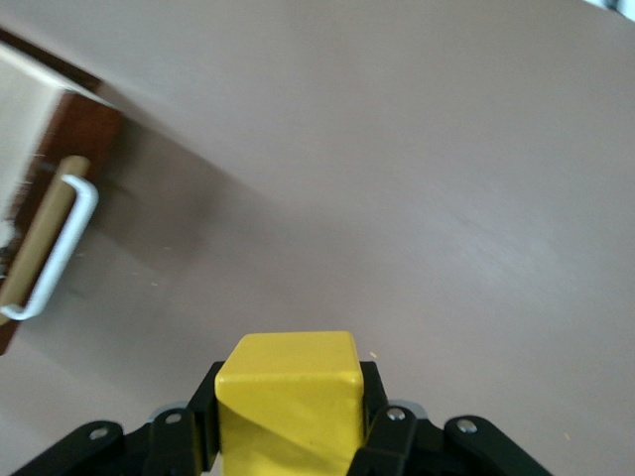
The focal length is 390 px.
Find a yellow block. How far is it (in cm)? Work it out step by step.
Position in the image: (291, 398)
Opposite edges: (217, 403), (362, 403)
Size in pixels = 362 - 217 = 145 px
True size ≈ 4.8 cm
Distance from the camera = focal length × true size / size in pixels = 390 × 4.8 / 145 = 12.9 cm
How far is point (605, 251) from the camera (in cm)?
44.1
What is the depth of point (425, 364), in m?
0.482
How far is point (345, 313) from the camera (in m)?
0.496
